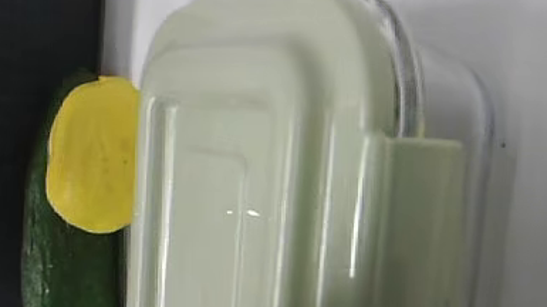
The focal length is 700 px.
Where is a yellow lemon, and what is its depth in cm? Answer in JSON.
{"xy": [94, 125], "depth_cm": 30.2}
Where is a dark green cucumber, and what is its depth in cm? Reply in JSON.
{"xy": [70, 266], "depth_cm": 34.6}
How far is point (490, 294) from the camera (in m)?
0.180
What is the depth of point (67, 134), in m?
0.304
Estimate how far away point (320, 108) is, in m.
0.140
